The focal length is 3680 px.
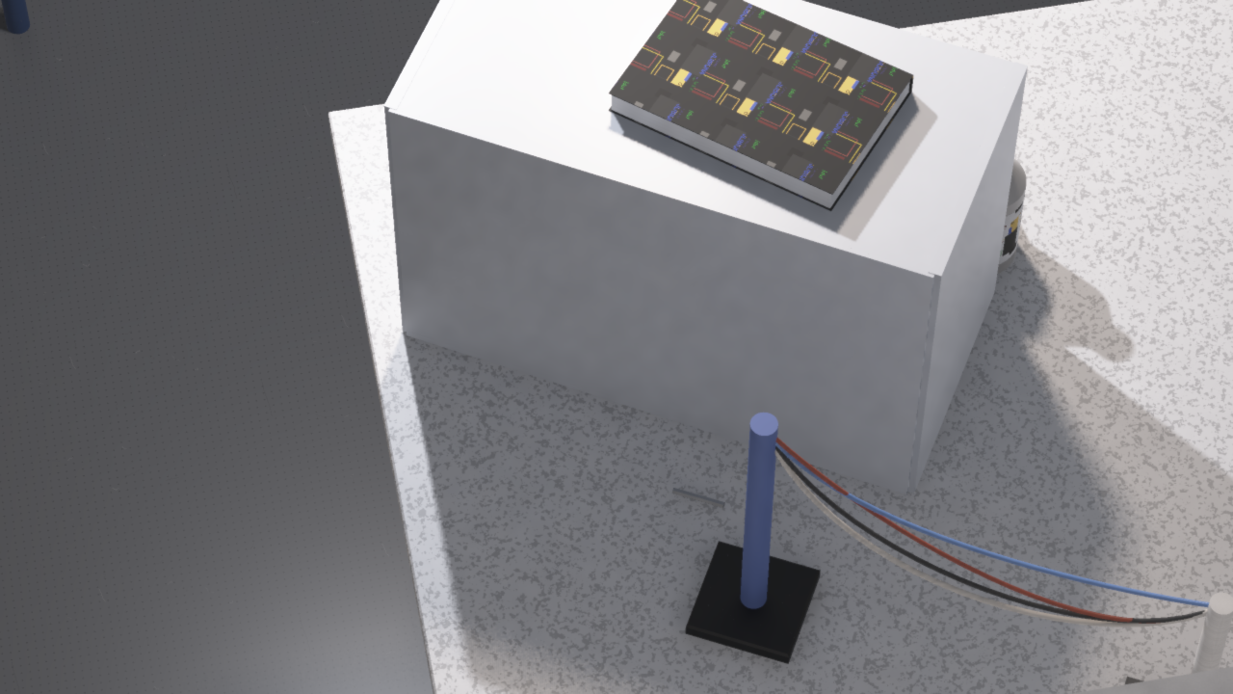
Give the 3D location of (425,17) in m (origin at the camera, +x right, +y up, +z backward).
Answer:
(-0.229, 0.395, -4.411)

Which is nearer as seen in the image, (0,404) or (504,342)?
(504,342)

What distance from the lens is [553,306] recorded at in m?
3.205

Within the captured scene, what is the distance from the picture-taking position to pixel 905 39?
3108mm

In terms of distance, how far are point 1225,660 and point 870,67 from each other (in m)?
0.593

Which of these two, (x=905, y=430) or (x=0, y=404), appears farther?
(x=0, y=404)

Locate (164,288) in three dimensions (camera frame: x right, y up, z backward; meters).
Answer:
(-0.514, 0.066, -4.183)

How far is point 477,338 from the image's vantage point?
10.800 ft

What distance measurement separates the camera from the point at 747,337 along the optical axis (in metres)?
3.133

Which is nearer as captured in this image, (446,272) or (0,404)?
(446,272)

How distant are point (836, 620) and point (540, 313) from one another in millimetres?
372

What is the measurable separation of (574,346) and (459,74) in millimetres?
293

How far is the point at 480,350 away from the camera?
3305 mm

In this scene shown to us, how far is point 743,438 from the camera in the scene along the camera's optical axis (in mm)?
3260

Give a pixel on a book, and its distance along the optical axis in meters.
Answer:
[762, 95], 3.043 meters

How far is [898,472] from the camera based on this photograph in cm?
321.2

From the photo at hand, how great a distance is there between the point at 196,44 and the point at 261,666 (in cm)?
85.9

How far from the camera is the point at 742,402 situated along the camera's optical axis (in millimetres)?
3215
